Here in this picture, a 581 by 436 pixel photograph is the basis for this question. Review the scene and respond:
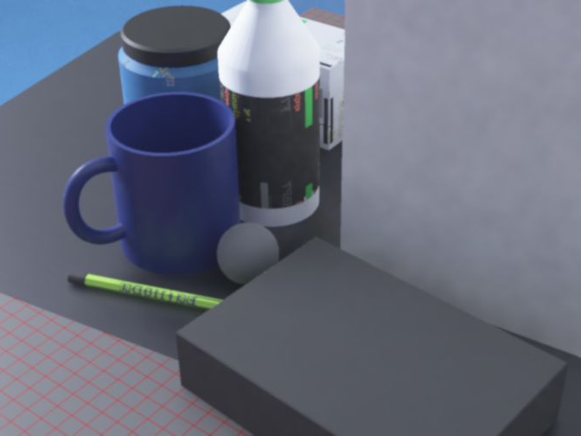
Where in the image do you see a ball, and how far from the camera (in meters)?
(246, 252), 0.617 meters

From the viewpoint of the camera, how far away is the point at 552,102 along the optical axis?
1.677 feet

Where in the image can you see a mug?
(165,188)

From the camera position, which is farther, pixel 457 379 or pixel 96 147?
pixel 96 147

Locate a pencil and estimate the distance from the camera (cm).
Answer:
[142,291], 62.9 cm

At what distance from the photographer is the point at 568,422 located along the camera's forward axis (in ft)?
1.776

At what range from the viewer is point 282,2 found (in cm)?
62.7

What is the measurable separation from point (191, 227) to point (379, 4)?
0.190 metres

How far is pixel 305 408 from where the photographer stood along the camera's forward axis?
1.624 feet

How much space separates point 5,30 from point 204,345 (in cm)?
236.5

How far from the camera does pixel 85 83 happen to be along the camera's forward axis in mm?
880

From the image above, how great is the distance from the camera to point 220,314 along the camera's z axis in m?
0.555

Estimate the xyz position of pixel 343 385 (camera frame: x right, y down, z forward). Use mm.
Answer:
(27, 85, 508)

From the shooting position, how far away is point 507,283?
23.06 inches

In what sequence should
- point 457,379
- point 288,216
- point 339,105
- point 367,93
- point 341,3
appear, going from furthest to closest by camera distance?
point 341,3 > point 339,105 > point 288,216 > point 367,93 > point 457,379

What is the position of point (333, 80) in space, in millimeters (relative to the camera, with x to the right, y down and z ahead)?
(32, -104, 748)

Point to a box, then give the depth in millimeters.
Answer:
(361, 357), 525 millimeters

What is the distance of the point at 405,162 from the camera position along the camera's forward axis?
1.907 ft

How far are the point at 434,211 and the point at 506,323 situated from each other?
82 mm

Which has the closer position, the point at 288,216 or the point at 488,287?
the point at 488,287

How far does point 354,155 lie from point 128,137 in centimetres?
16.1
